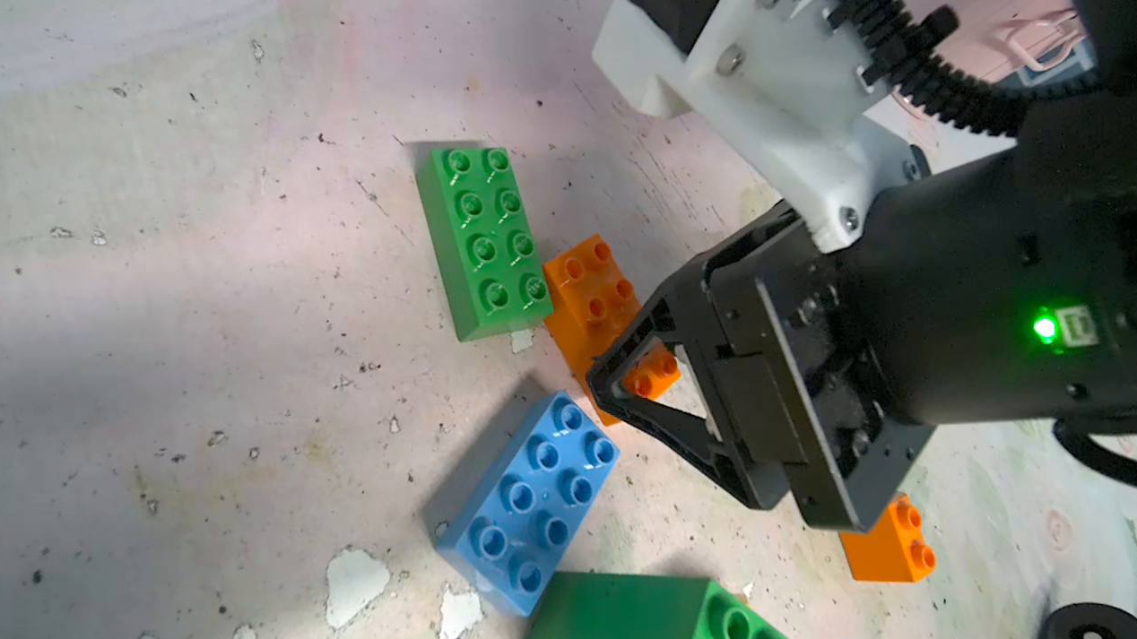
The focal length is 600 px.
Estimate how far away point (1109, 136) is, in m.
0.09
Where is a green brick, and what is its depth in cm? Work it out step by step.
Location: (467, 184)
Endpoints: (460, 149), (507, 332)
Apparent span = sqrt((507 - 460)^2 + (332 - 149)^2) = 189 px
True span ≈ 6.5 cm
Distance from the camera = focal length * true span / apparent span = 600 * 6.5 / 189 = 20.6 cm
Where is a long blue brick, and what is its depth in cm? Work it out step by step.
Location: (508, 535)
Endpoints: (476, 588), (595, 424)
Apparent span = sqrt((595 - 476)^2 + (588 - 424)^2) = 203 px
True span ≈ 6.4 cm
Distance from the camera = focal length * true span / apparent span = 600 * 6.4 / 203 = 18.9 cm
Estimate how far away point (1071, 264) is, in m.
0.11
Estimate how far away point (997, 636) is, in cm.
32.0
